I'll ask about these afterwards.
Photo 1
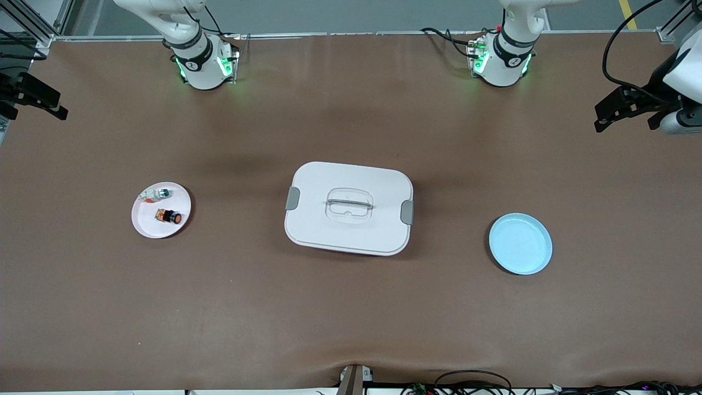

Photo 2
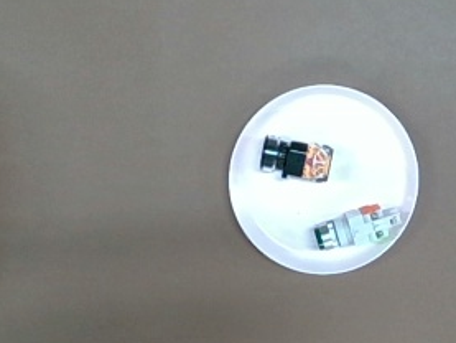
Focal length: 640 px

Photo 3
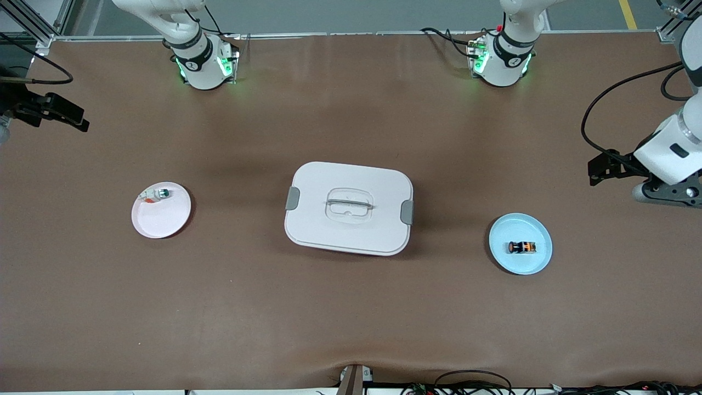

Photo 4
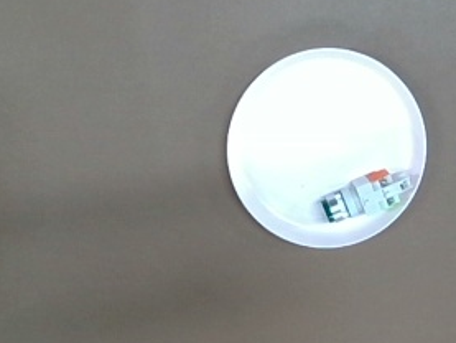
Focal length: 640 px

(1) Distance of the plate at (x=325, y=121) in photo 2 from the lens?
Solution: about 24.6 inches
